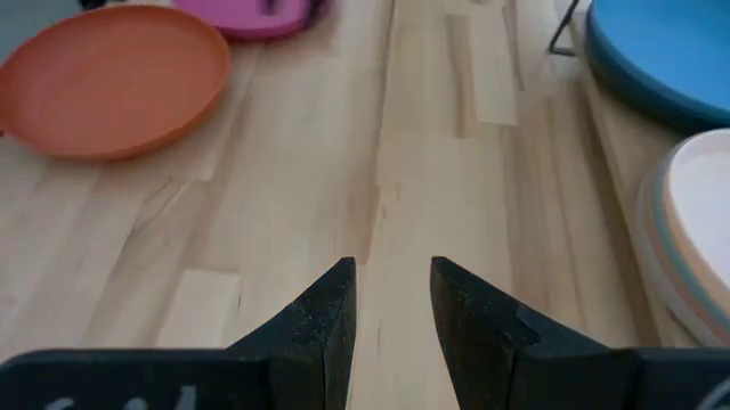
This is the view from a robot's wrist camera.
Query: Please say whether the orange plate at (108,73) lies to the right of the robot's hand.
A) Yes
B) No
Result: B
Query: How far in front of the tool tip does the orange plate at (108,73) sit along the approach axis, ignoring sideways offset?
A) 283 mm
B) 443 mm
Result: A
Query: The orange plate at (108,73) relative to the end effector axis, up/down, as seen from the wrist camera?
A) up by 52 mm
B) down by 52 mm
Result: A
